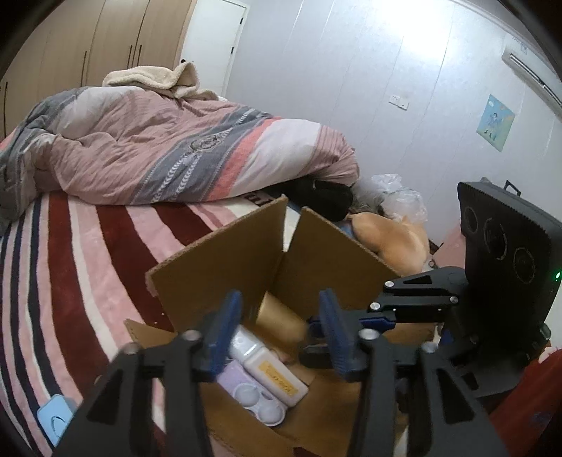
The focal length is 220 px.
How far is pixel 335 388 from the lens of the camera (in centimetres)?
20.1

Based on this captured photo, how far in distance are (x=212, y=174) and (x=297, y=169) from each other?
0.202 m

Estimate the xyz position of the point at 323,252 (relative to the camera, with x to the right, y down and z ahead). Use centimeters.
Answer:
(4.4, 1.5, 21.4)

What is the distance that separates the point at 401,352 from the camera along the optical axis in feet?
0.224

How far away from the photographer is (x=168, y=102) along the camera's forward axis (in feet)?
1.923

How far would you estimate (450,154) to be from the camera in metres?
1.243

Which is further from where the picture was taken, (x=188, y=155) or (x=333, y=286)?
(x=188, y=155)

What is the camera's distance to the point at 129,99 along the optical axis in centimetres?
43.0

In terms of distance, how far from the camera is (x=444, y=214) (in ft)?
4.795

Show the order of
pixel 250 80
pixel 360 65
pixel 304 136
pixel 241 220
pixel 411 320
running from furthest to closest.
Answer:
pixel 250 80 > pixel 360 65 > pixel 304 136 > pixel 241 220 > pixel 411 320

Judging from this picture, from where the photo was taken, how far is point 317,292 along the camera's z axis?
0.794 ft

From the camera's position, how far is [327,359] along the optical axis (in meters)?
0.105

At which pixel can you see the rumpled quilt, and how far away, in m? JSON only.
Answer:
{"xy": [169, 141], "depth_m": 0.483}

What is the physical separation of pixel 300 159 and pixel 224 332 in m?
0.473

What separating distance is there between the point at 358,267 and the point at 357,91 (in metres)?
1.983

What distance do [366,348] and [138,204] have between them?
20.23 inches

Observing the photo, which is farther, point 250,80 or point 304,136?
point 250,80

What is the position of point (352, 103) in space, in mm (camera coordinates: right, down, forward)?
(662, -1219, 1596)

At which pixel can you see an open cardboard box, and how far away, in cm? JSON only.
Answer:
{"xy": [225, 253], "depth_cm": 17.2}
